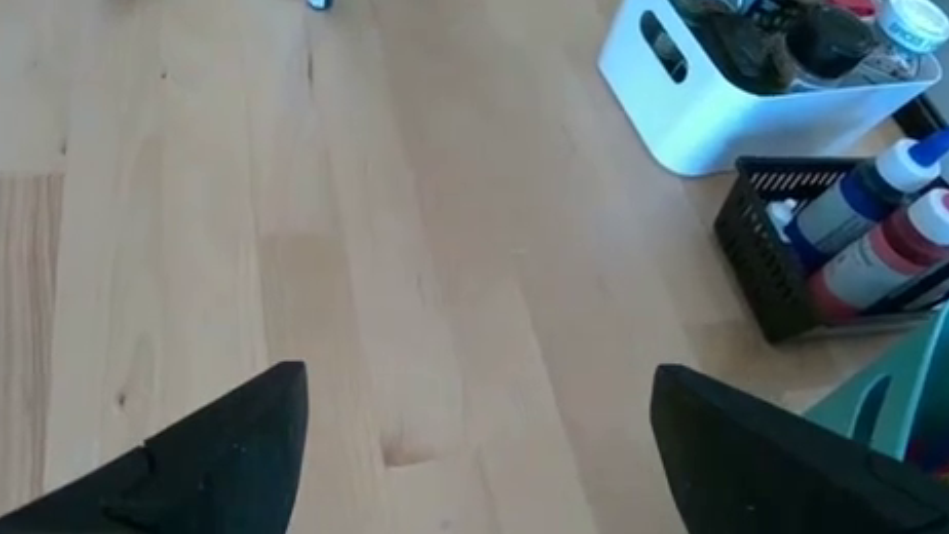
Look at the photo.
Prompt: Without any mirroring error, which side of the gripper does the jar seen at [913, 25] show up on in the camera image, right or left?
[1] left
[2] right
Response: [2] right

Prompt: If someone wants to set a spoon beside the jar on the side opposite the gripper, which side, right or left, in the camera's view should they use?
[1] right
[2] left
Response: [1] right

